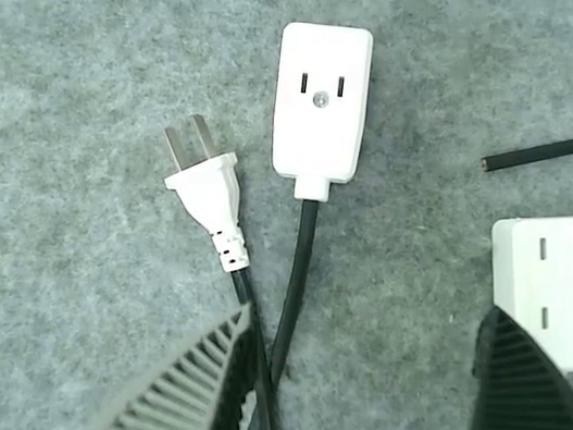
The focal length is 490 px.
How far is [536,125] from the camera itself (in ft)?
0.546

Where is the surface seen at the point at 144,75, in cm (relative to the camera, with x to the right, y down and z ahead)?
(-4.8, -4.7, 16.9)

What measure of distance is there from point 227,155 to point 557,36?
0.392 ft

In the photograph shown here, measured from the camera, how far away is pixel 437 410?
157 mm

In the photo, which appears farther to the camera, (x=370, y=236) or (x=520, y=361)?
(x=370, y=236)

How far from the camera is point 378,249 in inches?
6.36

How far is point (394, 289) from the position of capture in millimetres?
161

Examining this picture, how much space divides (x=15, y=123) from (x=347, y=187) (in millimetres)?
112

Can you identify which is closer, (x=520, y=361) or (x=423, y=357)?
(x=520, y=361)

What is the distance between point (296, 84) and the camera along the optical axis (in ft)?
0.488

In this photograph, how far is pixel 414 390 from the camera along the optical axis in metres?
0.157

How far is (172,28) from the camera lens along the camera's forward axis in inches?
6.74

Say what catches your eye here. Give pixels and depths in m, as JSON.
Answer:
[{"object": "white single-outlet socket", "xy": [322, 101], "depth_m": 0.150}, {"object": "white double-outlet socket", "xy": [550, 286], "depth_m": 0.143}, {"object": "loose white two-prong plug", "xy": [204, 183], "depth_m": 0.152}]

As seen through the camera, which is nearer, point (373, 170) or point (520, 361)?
point (520, 361)

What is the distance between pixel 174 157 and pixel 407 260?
0.082 m

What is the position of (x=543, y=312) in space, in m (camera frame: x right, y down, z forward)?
(0.075, 0.029, 0.143)

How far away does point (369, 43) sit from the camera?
14.7cm

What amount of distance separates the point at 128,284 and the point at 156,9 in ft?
0.306
